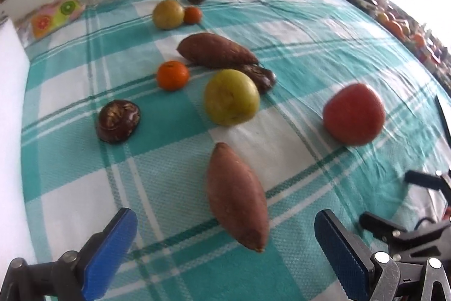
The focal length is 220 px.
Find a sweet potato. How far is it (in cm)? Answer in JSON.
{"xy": [237, 195], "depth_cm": 13.2}
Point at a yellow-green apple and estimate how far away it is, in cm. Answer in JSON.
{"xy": [232, 97], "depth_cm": 17.3}
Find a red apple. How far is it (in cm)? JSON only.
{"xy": [353, 114], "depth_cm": 17.3}
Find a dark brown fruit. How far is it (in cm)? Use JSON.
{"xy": [118, 121], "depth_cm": 17.4}
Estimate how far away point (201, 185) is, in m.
0.174
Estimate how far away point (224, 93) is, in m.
0.174
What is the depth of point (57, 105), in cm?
19.8
